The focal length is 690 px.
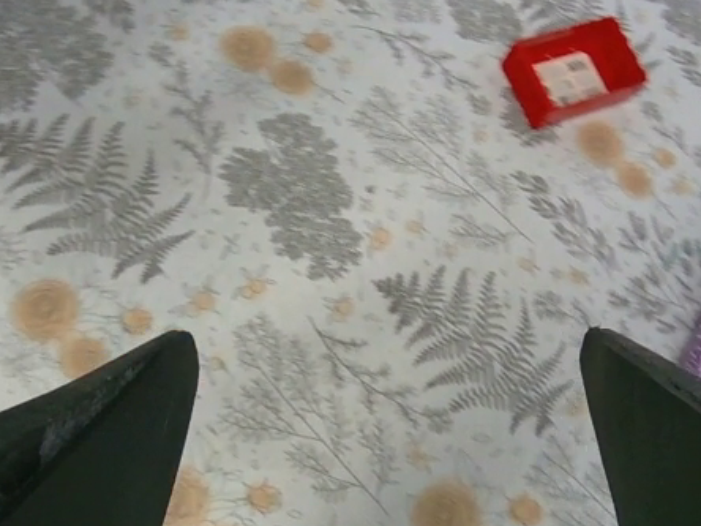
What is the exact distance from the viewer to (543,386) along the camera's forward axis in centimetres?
47.7

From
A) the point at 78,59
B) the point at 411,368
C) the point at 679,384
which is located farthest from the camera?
the point at 78,59

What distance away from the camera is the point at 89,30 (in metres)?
0.510

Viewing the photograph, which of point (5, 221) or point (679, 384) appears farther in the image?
point (5, 221)

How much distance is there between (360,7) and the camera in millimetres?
550

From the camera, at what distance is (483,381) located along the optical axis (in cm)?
47.2

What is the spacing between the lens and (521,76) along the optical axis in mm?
526

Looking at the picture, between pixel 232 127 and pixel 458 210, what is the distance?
17.7 centimetres

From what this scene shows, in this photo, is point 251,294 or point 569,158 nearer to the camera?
point 251,294

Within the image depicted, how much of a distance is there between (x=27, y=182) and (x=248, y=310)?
172 millimetres

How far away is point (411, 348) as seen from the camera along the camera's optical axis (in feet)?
1.549

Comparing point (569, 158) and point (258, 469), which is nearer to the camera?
point (258, 469)

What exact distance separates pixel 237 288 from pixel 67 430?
0.376 m

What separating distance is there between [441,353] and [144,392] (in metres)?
0.369

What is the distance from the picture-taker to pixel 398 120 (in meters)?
0.523

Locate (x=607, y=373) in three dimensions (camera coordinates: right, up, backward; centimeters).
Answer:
(5.0, -2.2, -13.0)

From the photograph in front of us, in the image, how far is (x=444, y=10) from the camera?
1.836 feet

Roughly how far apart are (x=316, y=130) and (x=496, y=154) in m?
0.140

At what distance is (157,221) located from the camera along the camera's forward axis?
1.556ft

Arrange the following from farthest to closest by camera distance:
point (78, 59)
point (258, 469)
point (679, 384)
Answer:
point (78, 59)
point (258, 469)
point (679, 384)

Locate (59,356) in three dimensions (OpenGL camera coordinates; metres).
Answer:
(-0.183, -0.059, -0.441)

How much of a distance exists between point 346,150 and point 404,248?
86 mm

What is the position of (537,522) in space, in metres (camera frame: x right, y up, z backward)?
(0.125, -0.173, -0.449)
